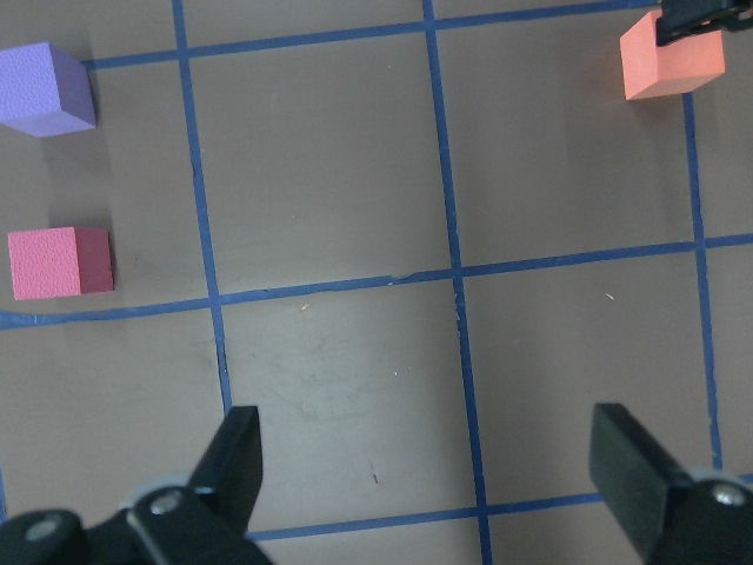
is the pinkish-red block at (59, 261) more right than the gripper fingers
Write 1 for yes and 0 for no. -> 0
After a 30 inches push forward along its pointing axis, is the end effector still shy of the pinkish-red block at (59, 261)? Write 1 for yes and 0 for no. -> 0
